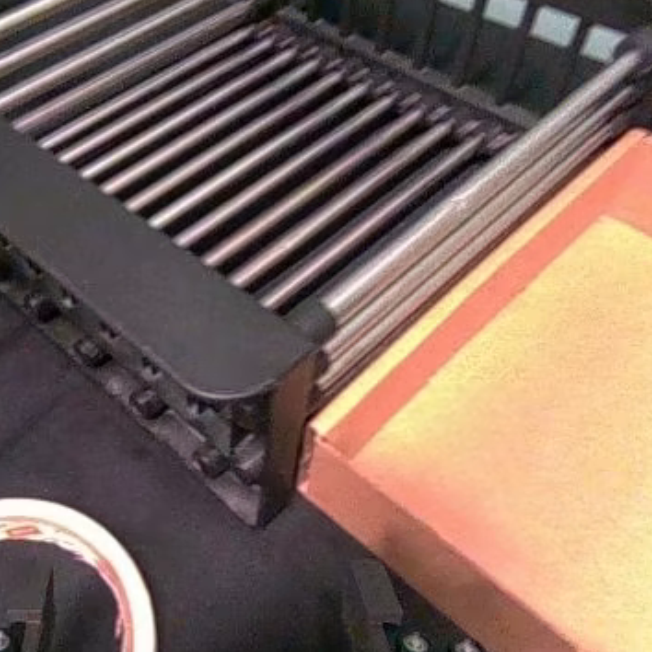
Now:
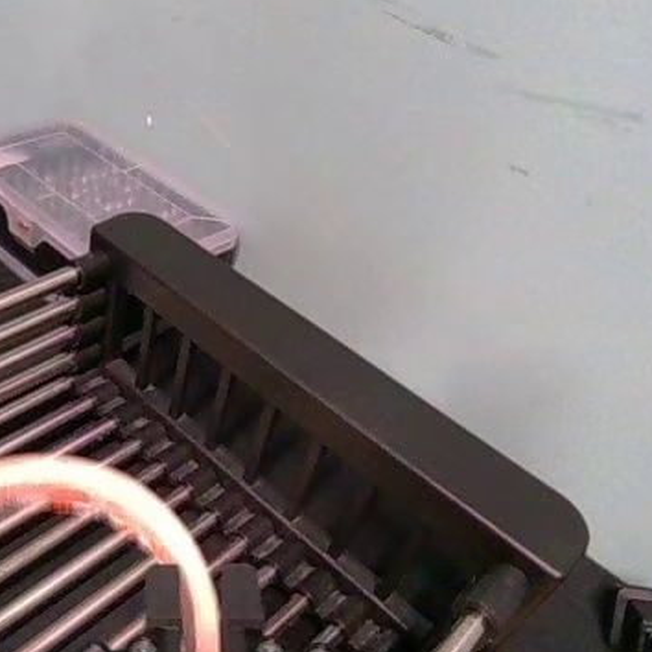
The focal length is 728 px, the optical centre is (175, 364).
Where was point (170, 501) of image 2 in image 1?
[348, 96]
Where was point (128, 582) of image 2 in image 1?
[328, 142]
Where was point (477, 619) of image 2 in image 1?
[634, 55]
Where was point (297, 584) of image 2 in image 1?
[467, 134]
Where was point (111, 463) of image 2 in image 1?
[296, 77]
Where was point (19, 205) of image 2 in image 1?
out of view
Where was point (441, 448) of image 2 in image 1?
out of view
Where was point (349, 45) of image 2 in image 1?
out of view
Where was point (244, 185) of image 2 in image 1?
out of view
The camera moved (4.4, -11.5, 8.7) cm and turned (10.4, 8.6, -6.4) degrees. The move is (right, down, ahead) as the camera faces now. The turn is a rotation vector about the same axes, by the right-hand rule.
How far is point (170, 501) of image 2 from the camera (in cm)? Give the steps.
Match in image 1: (348, 96)
Lens distortion: small
With the camera's turn undone = (348, 96) rotated by (-10.4, -8.6, 6.4) degrees = (250, 256)
Shift in y = 256 - 501 = -245 px
Pixels from centre = 256 - 364 = -108 px
Depth = (focal length * move down - pixels from centre * move ahead) / shift = (728 * (-11.5) - (-108) * 8.7) / (-245) = (-8372 - (-939.6)) / (-245) = -7432.4 / (-245) = 30.3 cm
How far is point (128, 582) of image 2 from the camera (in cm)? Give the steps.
Match in image 1: (328, 142)
Lens distortion: small
With the camera's turn undone = (328, 142) rotated by (-10.4, -8.6, 6.4) degrees = (228, 295)
Shift in y = 295 - 582 = -287 px
Pixels from centre = 295 - 364 = -69 px
Depth = (focal length * move down - pixels from centre * move ahead) / shift = (728 * (-11.5) - (-69) * 8.7) / (-287) = (-8372 - (-600.3)) / (-287) = -7771.7 / (-287) = 27.1 cm
